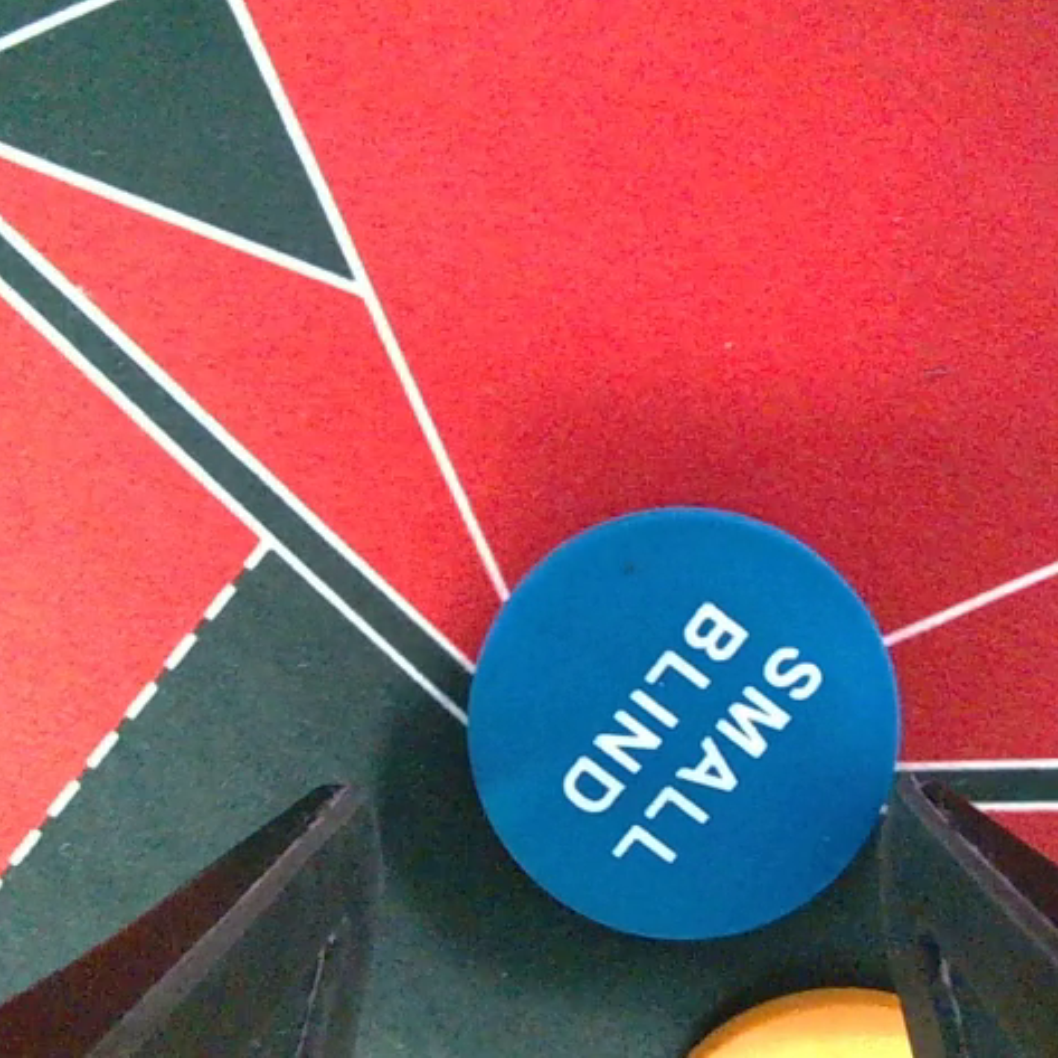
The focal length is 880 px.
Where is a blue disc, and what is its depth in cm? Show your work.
Location: (681, 719)
Endpoints: (683, 508), (683, 940)
Span in pixels = 940 − 508 = 432 px
Physical span ≈ 4.9 cm
Distance = focal length × physical span ÷ span in pixels = 880 × 4.9 ÷ 432 = 10.0 cm
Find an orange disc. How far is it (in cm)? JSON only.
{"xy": [799, 1027], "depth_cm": 10.0}
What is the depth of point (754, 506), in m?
0.099
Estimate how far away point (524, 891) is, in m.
0.102
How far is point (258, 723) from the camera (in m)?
0.101
